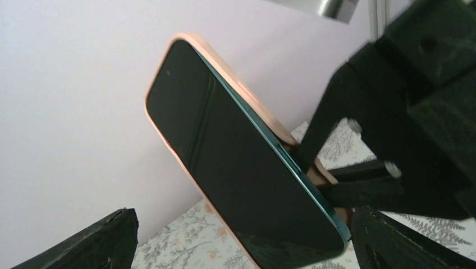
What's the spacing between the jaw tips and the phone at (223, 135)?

6 centimetres

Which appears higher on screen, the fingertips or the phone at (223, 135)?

the phone at (223, 135)

